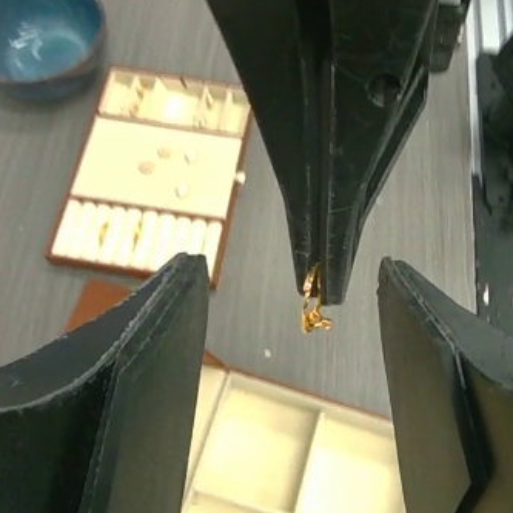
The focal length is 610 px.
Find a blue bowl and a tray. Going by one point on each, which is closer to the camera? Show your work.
Blue bowl: at (34, 30), depth ≈ 63.9 cm
Tray: at (157, 179), depth ≈ 57.7 cm
Compare the depths: 57.7 < 63.9
Closer: tray
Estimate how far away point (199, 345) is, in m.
0.14
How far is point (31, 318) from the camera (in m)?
0.53
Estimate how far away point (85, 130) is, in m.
0.62
